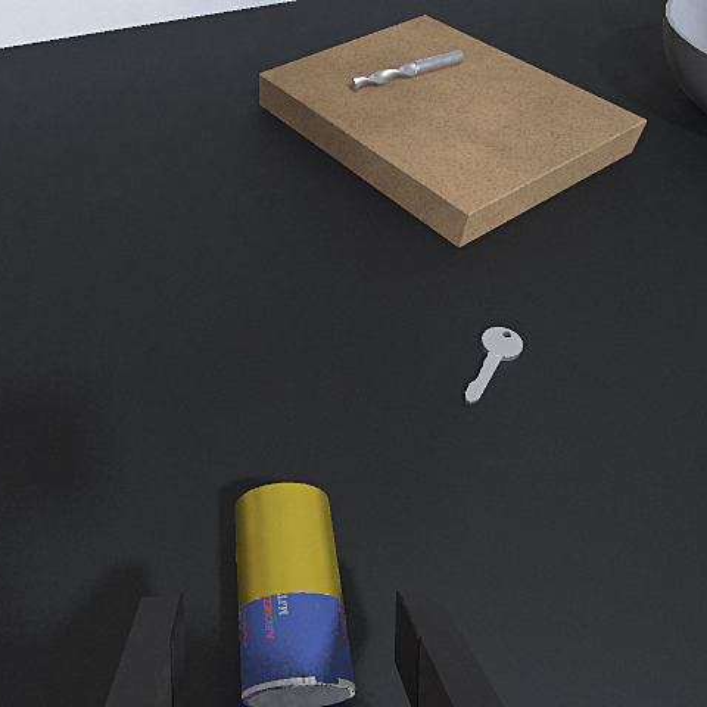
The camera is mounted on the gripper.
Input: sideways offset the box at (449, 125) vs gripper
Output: Right by 10.5 centimetres
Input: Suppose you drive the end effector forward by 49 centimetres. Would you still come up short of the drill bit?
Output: Nope
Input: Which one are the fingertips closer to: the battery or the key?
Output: The battery
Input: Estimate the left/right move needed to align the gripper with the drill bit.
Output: Right by 9.1 centimetres
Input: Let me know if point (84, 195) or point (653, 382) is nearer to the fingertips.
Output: Point (653, 382)
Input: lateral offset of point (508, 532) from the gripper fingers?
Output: Right by 8.4 centimetres
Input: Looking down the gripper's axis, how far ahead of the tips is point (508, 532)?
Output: Roughly 5.9 centimetres
